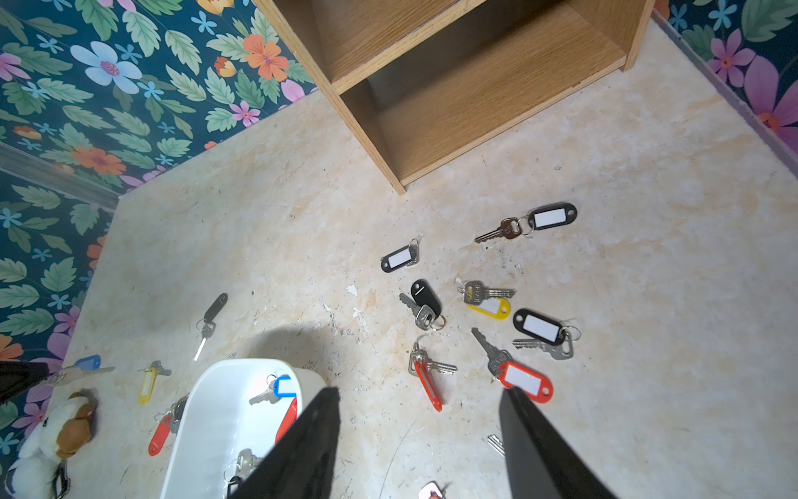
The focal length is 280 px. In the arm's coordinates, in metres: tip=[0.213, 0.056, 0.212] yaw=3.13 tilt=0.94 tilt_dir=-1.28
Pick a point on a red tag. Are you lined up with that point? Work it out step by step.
Red tag: at (519, 376)
Spot straight below the gripper: (492, 386)
Error right in the image ≈ 0.027 m
Error up in the image ≈ 0.009 m
Image right, in the arm's axes = (cos(yaw), sin(yaw)) = (cos(3.13), sin(3.13)) = (-1.000, 0.012)
Image up, in the arm's axes = (-sin(yaw), cos(yaw)) = (-0.012, -1.000)
Move = error right * image right + error up * image up = 0.027 * (-1.000, 0.012) + 0.009 * (-0.012, -1.000) = (-0.027, -0.009) m
Goal = tip + move = (0.213, 0.056) + (-0.027, -0.009) = (0.186, 0.047) m
Length of the move = sqrt((-0.027)^2 + (-0.009)^2) = 0.028 m
Lined up (within 0.02 m)? 0.028 >= 0.02, so no
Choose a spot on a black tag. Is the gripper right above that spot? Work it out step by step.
Black tag: at (538, 326)
Spot straight below the gripper: (492, 386)
Error right in the image ≈ 0.049 m
Error up in the image ≈ 0.052 m
Image right, in the arm's axes = (cos(yaw), sin(yaw)) = (cos(3.13), sin(3.13)) = (-1.000, 0.012)
Image up, in the arm's axes = (-sin(yaw), cos(yaw)) = (-0.012, -1.000)
Move = error right * image right + error up * image up = 0.049 * (-1.000, 0.012) + 0.052 * (-0.012, -1.000) = (-0.050, -0.051) m
Goal = tip + move = (0.213, 0.056) + (-0.050, -0.051) = (0.163, 0.005) m
Length of the move = sqrt((-0.050)^2 + (-0.051)^2) = 0.071 m
Lined up (within 0.02 m)? 0.071 >= 0.02, so no
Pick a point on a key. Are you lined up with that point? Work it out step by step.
Key: at (508, 231)
Spot straight below the gripper: (492, 386)
Error right in the image ≈ 0.033 m
Error up in the image ≈ 0.150 m
Image right, in the arm's axes = (cos(yaw), sin(yaw)) = (cos(3.13), sin(3.13)) = (-1.000, 0.012)
Image up, in the arm's axes = (-sin(yaw), cos(yaw)) = (-0.012, -1.000)
Move = error right * image right + error up * image up = 0.033 * (-1.000, 0.012) + 0.150 * (-0.012, -1.000) = (-0.035, -0.150) m
Goal = tip + move = (0.213, 0.056) + (-0.035, -0.150) = (0.178, -0.094) m
Length of the move = sqrt((-0.035)^2 + (-0.150)^2) = 0.154 m
Lined up (within 0.02 m)? 0.154 >= 0.02, so no
